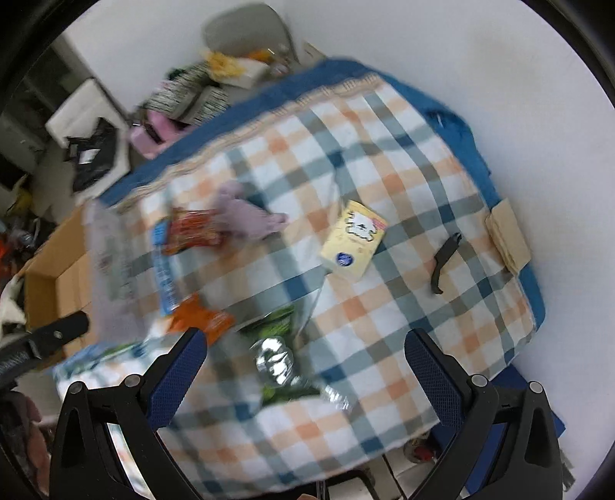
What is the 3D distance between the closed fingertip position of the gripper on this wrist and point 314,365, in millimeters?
215

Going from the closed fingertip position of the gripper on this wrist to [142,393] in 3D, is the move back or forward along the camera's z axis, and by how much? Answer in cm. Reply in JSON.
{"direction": "back", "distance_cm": 7.0}

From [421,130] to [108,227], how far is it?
60.5cm

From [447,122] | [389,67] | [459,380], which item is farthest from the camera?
[389,67]

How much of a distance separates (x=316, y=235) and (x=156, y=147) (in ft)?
3.50

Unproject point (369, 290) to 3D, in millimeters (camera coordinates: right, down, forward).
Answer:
(95, 42, 340)

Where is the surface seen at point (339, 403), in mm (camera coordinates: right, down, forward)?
(49, 204, 296)

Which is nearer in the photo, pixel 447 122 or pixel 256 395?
pixel 256 395

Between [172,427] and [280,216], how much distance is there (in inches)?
16.23

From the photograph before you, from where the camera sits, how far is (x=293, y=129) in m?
0.38

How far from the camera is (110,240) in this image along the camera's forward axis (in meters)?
0.31

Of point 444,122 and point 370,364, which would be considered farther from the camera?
point 444,122

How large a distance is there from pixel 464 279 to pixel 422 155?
0.760 ft

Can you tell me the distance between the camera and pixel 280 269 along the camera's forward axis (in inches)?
13.51

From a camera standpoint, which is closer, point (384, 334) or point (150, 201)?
point (384, 334)

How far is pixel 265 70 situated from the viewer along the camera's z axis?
79.9 cm

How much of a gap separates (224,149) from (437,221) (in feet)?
1.33

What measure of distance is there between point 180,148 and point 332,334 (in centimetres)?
47.1

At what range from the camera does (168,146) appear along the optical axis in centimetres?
42.7

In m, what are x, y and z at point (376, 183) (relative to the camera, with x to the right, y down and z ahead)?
(0.116, -0.128, 0.362)

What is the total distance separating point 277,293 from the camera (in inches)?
13.25

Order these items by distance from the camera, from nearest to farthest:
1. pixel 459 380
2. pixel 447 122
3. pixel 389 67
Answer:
pixel 459 380, pixel 447 122, pixel 389 67

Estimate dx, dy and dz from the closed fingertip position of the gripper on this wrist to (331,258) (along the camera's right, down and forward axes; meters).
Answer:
(0.034, -0.041, 0.190)

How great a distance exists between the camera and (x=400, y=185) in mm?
360

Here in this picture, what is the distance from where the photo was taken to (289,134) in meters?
0.38

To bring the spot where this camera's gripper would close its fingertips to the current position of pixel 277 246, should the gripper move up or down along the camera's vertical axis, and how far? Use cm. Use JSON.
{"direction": "up", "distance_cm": 5.9}

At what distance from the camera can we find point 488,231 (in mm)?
340
